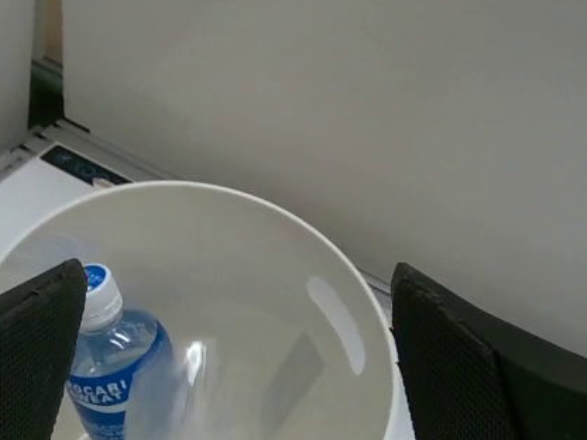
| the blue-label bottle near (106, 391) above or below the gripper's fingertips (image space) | Below |
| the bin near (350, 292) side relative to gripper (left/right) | Right |
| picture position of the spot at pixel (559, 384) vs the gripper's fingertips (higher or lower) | Lower |
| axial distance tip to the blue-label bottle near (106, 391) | 30 mm |
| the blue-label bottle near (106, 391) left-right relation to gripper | Left |
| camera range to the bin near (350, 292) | 298 mm |
